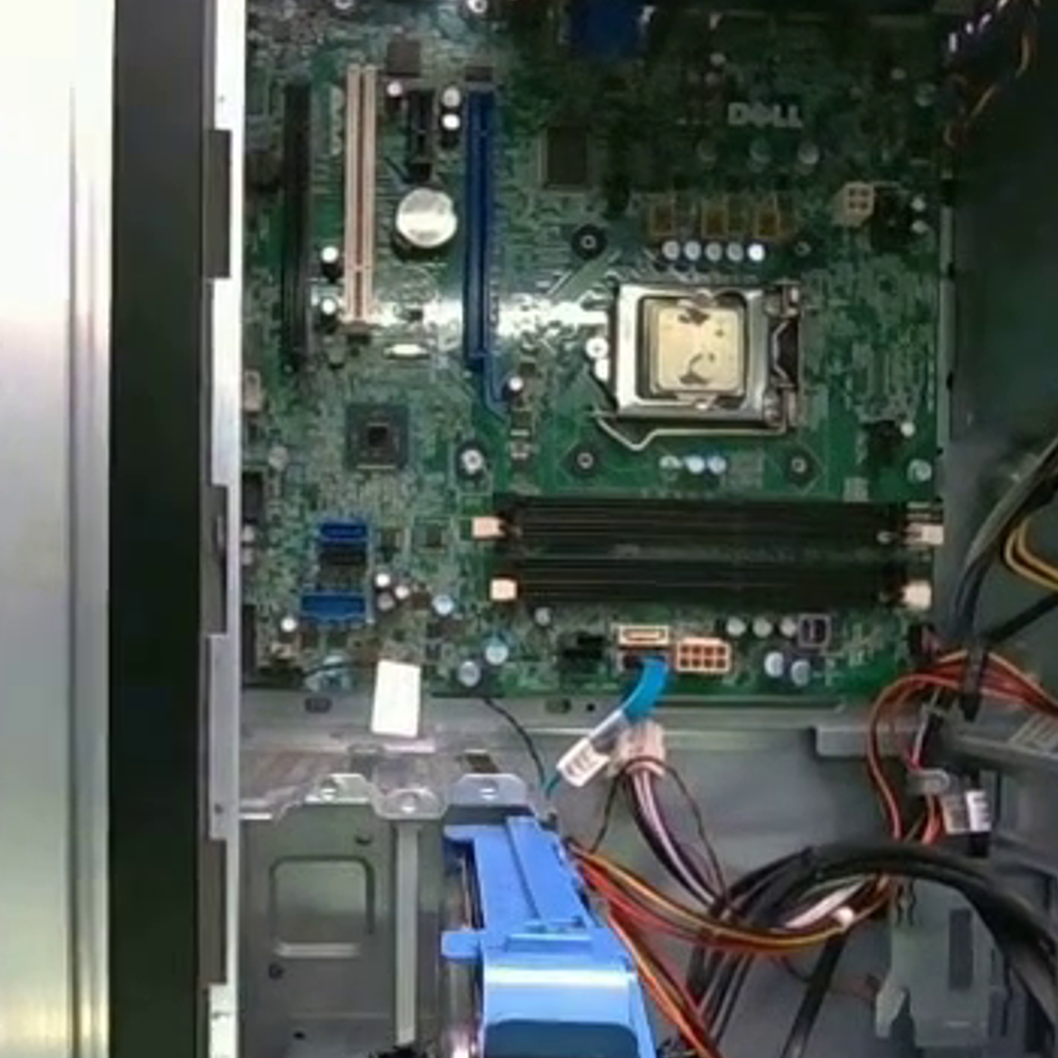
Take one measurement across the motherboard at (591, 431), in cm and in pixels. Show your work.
True span: about 22.9 cm
Edges: (587, 691), (598, 26)
Span in the image = sqrt((598 - 587)^2 + (691 - 26)^2) = 665 px
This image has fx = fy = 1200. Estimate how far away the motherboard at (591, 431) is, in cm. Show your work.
Depth = focal length * true span / span in the image = 1200 * 22.9 / 665 = 41.3 cm
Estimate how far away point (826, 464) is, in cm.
42.0
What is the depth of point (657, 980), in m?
0.365
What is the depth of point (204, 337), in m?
0.252
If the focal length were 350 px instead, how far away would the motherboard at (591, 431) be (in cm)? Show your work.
Depth = focal length * true span / span in the image = 350 * 22.9 / 665 = 12.1 cm
